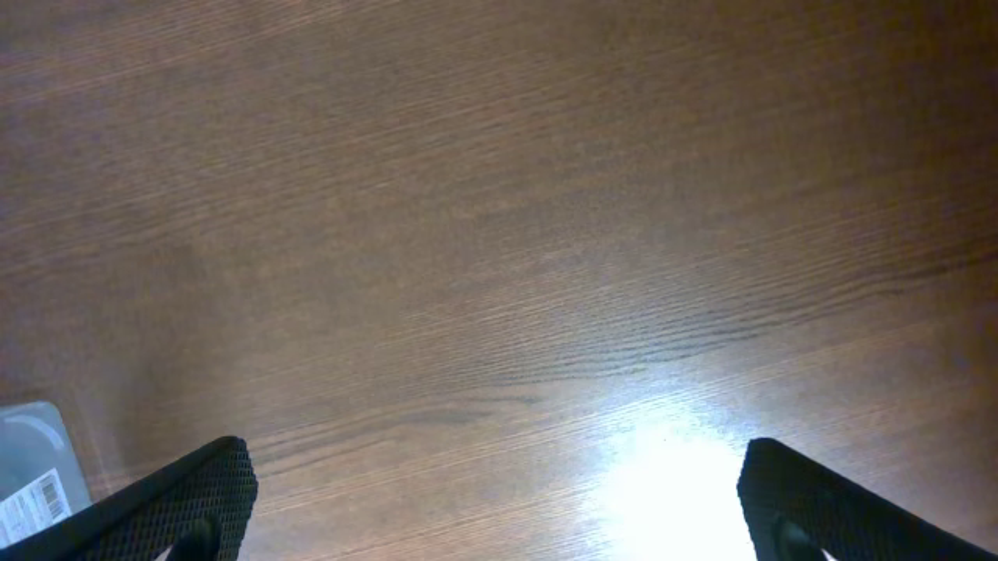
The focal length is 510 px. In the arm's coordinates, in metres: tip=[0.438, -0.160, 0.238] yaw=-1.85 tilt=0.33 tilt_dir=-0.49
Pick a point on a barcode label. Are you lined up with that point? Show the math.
Barcode label: pixel (36, 507)
Going straight down, the gripper lands at: (469, 291)
Offset right in the picture: about -0.257 m
Offset up in the picture: about -0.124 m
Picture right, in the arm's axes = (cos(yaw), sin(yaw)) = (cos(-1.85), sin(-1.85)) = (-0.276, -0.961)
Picture up, in the arm's axes = (-sin(yaw), cos(yaw)) = (0.961, -0.276)
Move = offset right * picture right + offset up * picture up = -0.257 * (-0.276, -0.961) + (-0.124) * (0.961, -0.276) = (-0.048, 0.281) m
New position = tip + move = (0.438, -0.160) + (-0.048, 0.281) = (0.390, 0.121) m
Length of the move = sqrt((-0.048)^2 + 0.281^2) = 0.285 m
Lined up (within 0.02 m)? 0.285 >= 0.02, so no
